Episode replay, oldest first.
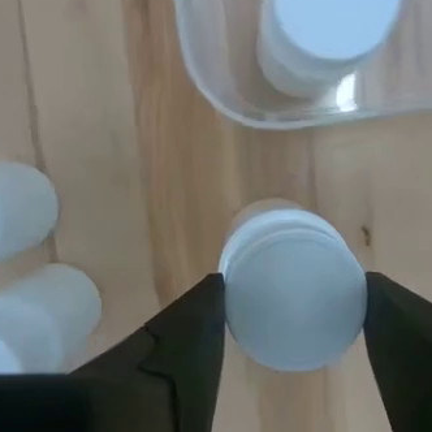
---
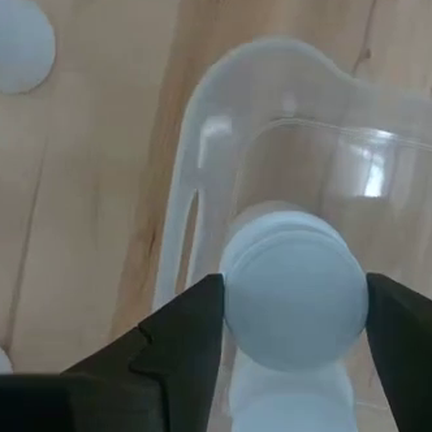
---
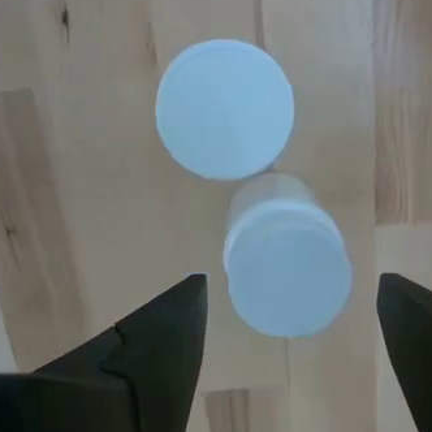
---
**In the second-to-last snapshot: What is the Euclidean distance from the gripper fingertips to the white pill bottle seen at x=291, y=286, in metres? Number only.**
0.006

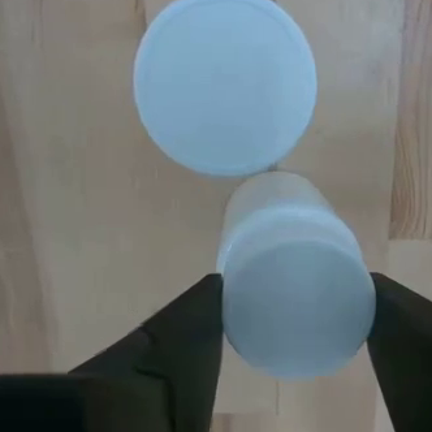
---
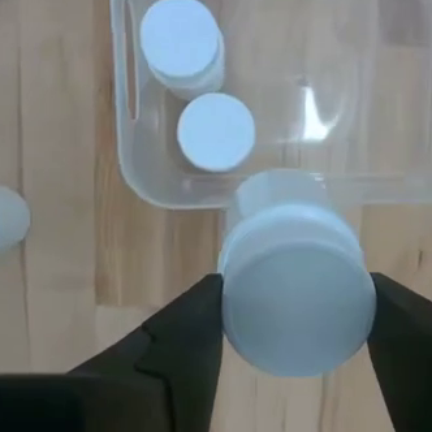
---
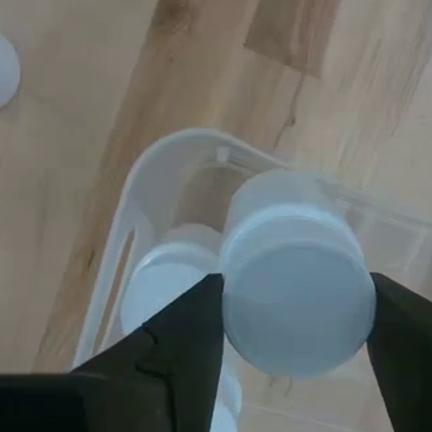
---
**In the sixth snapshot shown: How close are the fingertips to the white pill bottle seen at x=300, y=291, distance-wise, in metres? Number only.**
0.014

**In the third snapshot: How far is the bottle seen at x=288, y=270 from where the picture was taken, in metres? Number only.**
0.119

